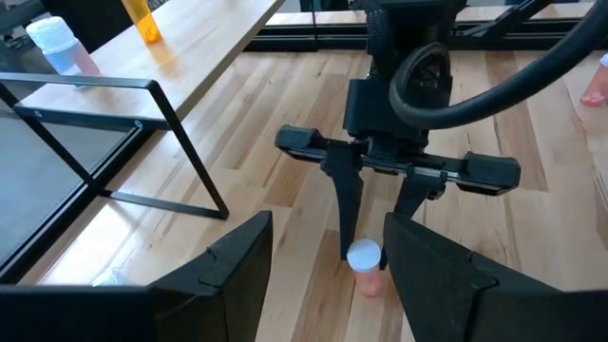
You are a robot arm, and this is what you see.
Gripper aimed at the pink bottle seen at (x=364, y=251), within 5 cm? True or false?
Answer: False
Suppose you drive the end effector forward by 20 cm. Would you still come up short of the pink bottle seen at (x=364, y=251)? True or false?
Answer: False
